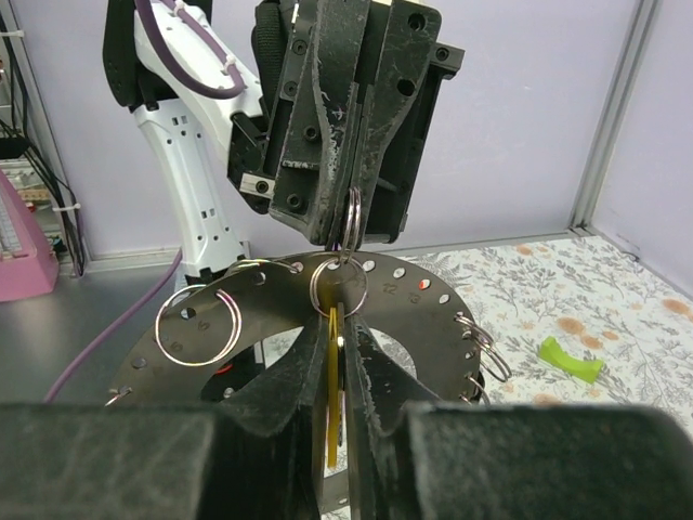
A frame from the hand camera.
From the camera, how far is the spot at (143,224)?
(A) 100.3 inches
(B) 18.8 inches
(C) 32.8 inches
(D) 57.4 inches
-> C
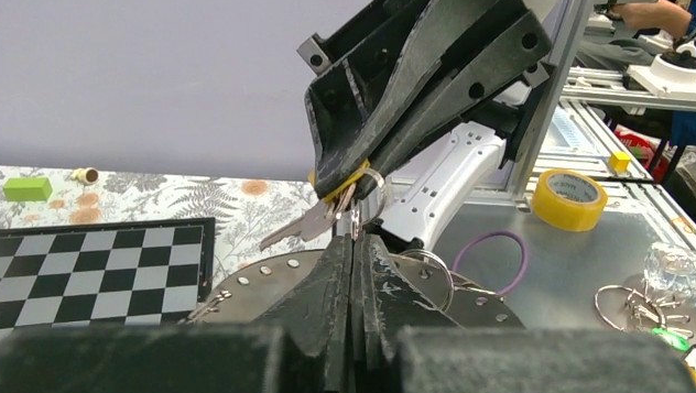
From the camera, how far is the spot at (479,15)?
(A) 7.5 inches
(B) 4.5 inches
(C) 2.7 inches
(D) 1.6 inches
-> A
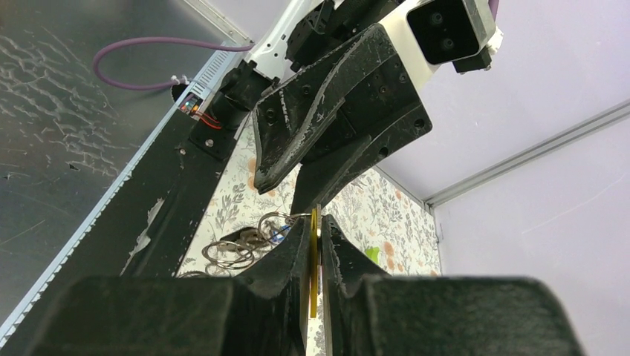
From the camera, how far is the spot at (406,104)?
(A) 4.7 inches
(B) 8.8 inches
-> B
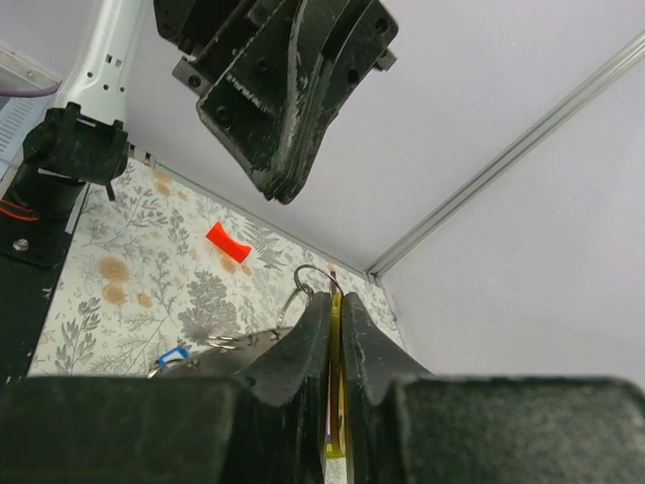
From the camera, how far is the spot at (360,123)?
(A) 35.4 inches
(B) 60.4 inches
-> A
